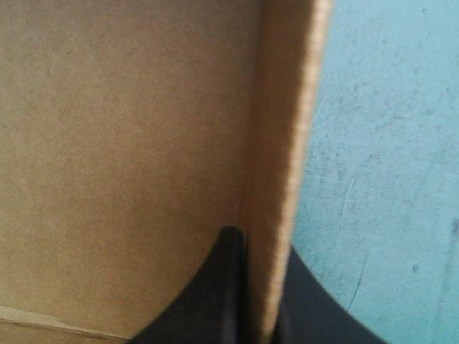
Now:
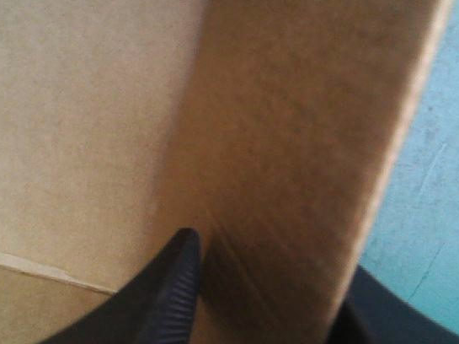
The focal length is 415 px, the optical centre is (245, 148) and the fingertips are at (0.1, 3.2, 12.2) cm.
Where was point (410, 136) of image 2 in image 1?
[327, 176]
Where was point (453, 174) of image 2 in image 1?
[363, 200]
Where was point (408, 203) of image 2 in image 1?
[335, 226]
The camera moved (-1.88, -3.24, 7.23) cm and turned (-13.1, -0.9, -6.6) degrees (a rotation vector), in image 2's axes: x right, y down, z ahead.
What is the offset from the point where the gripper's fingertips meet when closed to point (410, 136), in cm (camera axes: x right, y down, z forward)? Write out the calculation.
In image 1: (327, 176)
Lens distortion: small
Corrected for the turn = (327, 176) rotated by (13.1, 0.9, 6.6) degrees = (336, 90)
Disparity in x = 336 - 410 = -74 px
Pixels from centre = 336 - 245 = 91 px
Depth = (focal length * move right - pixels from centre * move ahead) / disparity = (415 * (-1.88) - 91 * 7.23) / (-74) = (-780.2 - 657.93) / (-74) = -1438.13 / (-74) = 19.4 cm
Right of the camera = (x - centre x) * depth / focal length = (410 - 245) * 19.4 / 415 = 7.7 cm
Down from the camera = (y - centre y) * depth / focal length = (136 - 148) * 19.4 / 415 = -0.6 cm
From the fingertips = (right, down, depth) - fingertips = (7.7, -0.6, 19.4) - (0.1, 3.2, 12.2) = (7.6, -3.8, 7.2) cm
Would the fingertips close on that exact spot? no
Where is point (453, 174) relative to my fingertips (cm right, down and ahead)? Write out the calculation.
In image 1: (363, 200)
Lens distortion: small
Corrected for the turn = (363, 200) rotated by (13.1, 0.9, 6.6) degrees = (368, 119)
Disparity in x = 368 - 453 = -85 px
Pixels from centre = 368 - 245 = 123 px
Depth = (focal length * move right - pixels from centre * move ahead) / disparity = (415 * (-1.88) - 123 * 7.23) / (-85) = (-780.2 - 889.29) / (-85) = -1669.49 / (-85) = 19.6 cm
Right of the camera = (x - centre x) * depth / focal length = (453 - 245) * 19.6 / 415 = 9.8 cm
Down from the camera = (y - centre y) * depth / focal length = (174 - 148) * 19.6 / 415 = 1.2 cm
From the fingertips = (right, down, depth) - fingertips = (9.8, 1.2, 19.6) - (0.1, 3.2, 12.2) = (9.7, -2.0, 7.4) cm
Would the fingertips close on that exact spot? no
